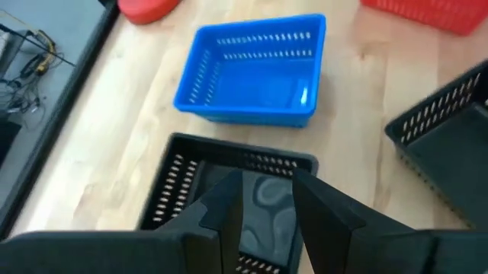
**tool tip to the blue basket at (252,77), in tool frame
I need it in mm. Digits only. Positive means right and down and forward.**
(-3, -22, 235)

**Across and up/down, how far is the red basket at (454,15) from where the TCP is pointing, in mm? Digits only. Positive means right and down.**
(198, -88)

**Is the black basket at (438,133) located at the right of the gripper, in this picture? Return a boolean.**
True

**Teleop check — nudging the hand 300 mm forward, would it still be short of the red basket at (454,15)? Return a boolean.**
False

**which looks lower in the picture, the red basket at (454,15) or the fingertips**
The fingertips

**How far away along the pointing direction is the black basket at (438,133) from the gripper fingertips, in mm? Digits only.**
124

